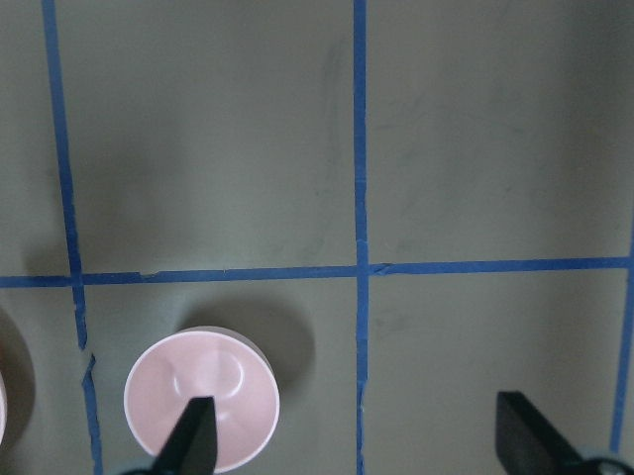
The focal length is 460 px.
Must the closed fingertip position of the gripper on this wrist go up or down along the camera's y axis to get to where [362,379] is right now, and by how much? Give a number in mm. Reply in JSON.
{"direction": "down", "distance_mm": 67}

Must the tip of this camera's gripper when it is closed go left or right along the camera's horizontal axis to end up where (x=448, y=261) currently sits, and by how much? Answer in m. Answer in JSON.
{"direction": "right", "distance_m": 0.098}

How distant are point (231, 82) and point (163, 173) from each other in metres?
0.091

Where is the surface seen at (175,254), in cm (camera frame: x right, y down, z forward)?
(-12.0, 1.3, 38.7)

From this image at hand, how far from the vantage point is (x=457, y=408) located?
1.358 ft

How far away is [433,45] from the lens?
36.1 cm

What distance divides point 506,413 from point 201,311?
0.303 meters

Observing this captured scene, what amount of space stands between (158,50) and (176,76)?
2.3 cm

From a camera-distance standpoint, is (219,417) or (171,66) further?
(219,417)

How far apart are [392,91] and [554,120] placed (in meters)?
0.134

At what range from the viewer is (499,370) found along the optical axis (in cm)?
40.8

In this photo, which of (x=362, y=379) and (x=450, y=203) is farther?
(x=362, y=379)

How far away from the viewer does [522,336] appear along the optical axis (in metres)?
0.404

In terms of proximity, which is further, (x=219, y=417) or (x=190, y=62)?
(x=219, y=417)

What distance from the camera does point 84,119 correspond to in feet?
1.202

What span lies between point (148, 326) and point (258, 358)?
11.2cm

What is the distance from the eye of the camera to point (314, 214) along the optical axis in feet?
1.255

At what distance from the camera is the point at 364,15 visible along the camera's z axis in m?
0.356

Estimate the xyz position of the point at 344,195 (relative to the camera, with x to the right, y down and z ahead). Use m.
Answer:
(0.021, -0.036, 0.380)

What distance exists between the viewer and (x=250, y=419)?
0.380 metres

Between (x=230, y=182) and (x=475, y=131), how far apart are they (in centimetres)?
20.3

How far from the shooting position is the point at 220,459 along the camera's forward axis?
1.214 feet

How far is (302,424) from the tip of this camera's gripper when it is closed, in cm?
28.0

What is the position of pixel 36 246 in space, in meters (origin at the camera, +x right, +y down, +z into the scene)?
(-0.236, 0.007, 0.383)

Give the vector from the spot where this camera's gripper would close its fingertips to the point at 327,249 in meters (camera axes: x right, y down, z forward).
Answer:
(-0.005, -0.049, 0.228)
